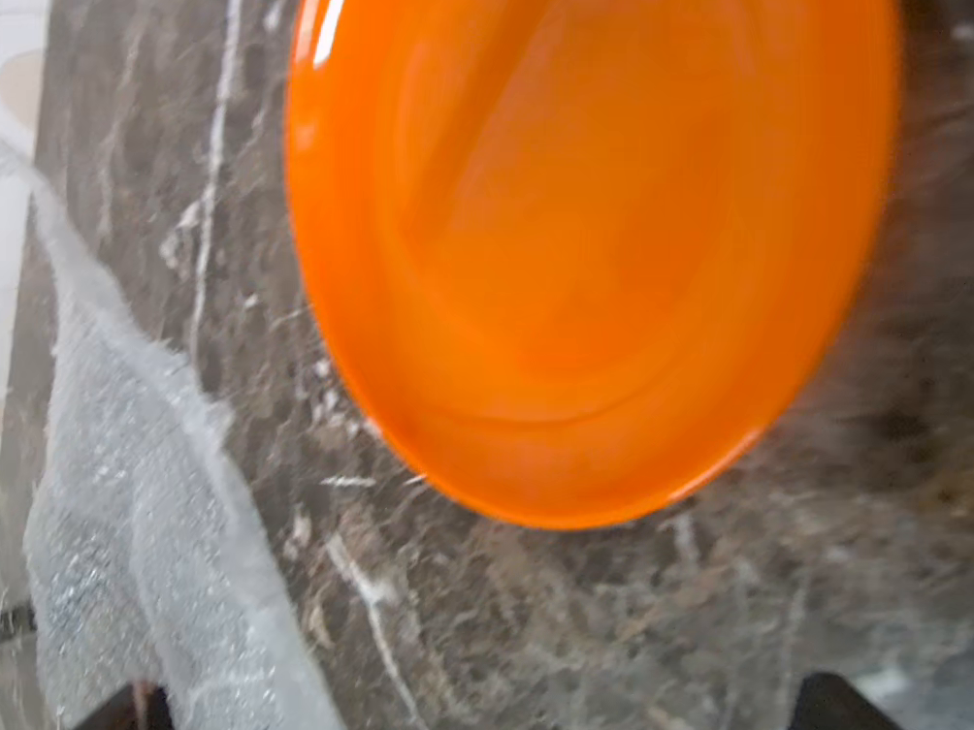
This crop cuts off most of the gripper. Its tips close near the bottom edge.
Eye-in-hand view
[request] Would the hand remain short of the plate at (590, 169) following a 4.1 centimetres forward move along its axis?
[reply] yep
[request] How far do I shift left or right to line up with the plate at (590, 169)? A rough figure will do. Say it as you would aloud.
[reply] right by two centimetres
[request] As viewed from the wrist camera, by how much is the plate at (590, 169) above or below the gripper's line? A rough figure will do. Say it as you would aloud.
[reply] up by six centimetres
